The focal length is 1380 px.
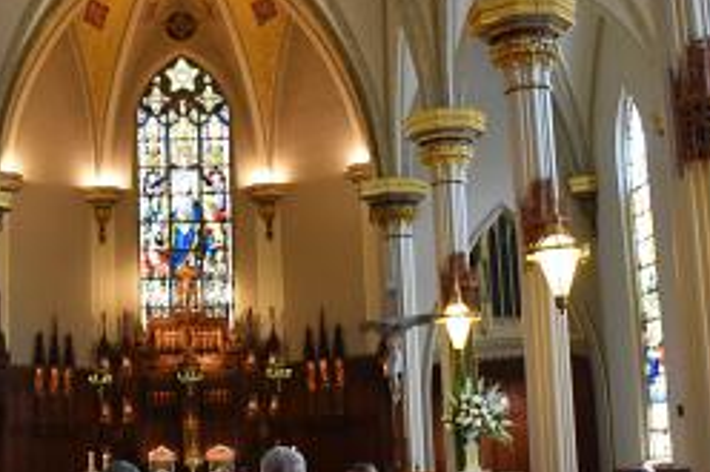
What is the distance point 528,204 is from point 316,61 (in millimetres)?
17077

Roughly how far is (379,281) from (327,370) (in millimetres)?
2352

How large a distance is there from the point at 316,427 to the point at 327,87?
27.1 ft

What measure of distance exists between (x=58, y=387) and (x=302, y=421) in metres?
5.56

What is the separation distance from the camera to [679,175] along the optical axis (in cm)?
1210

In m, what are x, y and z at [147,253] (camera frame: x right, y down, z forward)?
(-5.09, 0.43, 33.67)

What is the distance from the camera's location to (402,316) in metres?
27.6

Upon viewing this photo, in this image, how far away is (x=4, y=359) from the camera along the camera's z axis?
29.3 m

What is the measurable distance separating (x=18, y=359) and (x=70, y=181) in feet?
15.3

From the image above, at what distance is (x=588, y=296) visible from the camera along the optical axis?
103 ft

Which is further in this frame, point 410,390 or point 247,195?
point 247,195

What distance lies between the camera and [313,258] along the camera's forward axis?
3343 cm

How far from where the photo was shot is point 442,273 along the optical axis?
2231 cm

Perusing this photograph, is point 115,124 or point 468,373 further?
point 115,124

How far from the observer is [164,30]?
34.3m

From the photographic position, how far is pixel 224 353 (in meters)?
31.7

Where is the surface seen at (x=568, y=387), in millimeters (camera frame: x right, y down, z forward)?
(2562, 1837, 17335)

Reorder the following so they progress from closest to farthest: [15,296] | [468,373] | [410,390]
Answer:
[468,373]
[410,390]
[15,296]

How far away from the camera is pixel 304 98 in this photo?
3408cm

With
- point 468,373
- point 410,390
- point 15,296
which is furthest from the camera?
point 15,296

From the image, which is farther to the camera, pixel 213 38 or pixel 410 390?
pixel 213 38

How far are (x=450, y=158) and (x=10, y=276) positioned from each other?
515 inches

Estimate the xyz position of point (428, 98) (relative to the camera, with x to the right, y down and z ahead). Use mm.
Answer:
(1191, -2286, 23195)
